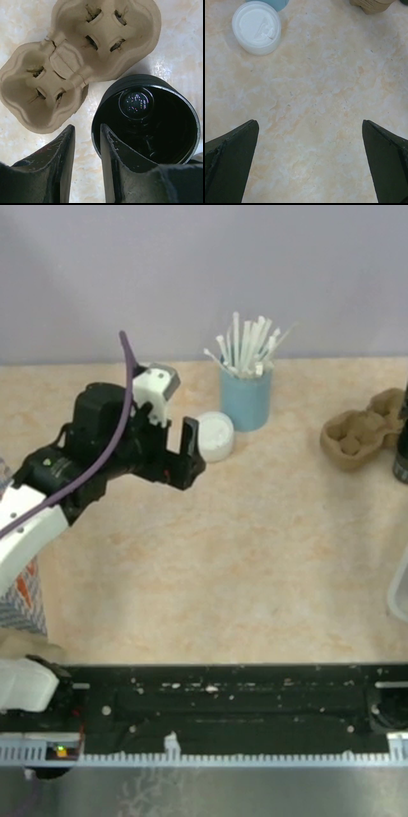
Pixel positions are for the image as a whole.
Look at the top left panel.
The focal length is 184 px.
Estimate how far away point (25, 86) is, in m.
0.268
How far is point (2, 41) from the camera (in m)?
0.302
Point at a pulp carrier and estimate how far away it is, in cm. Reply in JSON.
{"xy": [78, 63], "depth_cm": 20.8}
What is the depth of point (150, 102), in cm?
24.8
